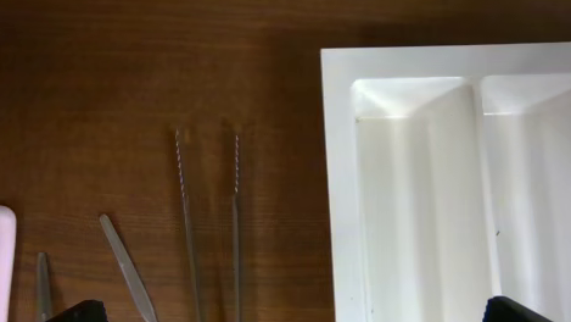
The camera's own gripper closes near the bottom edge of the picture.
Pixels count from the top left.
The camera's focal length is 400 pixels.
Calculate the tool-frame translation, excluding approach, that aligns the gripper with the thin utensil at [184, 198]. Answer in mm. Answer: 78 to the left, then 58 down
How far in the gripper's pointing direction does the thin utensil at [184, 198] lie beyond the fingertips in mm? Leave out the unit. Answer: 168
